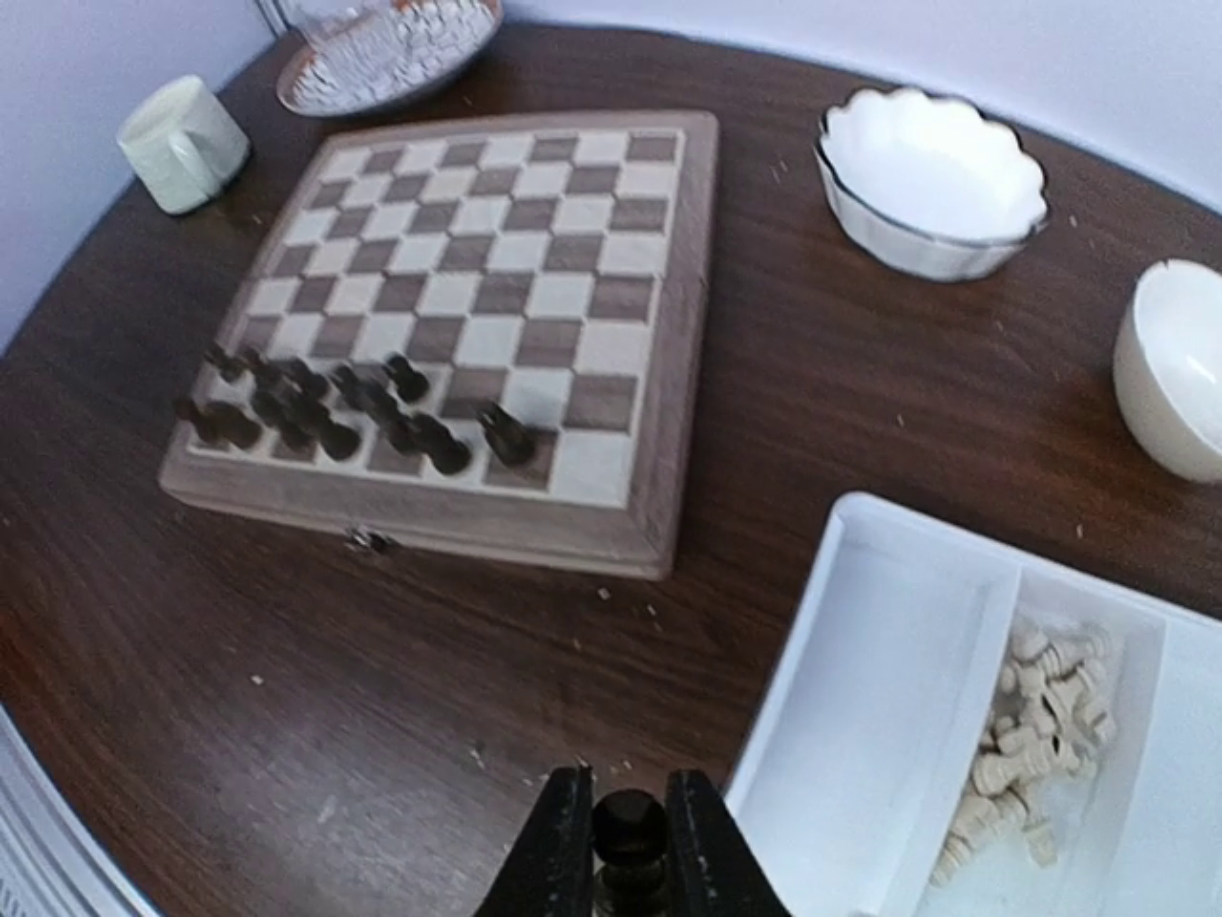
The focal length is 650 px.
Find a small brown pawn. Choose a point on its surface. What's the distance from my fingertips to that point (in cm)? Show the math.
Where the fingertips would meet: at (631, 800), depth ~ 9.2 cm
Small brown pawn: at (510, 440), depth ~ 27.3 cm
Forward = object depth - fingertip depth = 27.3 - 9.2 = 18.1 cm
Right of the fingertips ~ -4.8 cm
Down from the fingertips ~ -6.0 cm
Distance = sqrt(forward**2 + right**2 + down**2) = sqrt(18.1**2 + (-4.8)**2 + (-6.0)**2) = 19.7 cm
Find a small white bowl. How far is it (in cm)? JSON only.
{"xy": [930, 182], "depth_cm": 34.7}
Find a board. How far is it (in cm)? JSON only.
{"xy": [524, 253], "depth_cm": 33.3}
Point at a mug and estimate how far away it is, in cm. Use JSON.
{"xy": [180, 142], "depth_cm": 38.4}
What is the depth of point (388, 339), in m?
0.320
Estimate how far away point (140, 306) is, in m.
0.411
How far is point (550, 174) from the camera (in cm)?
35.9
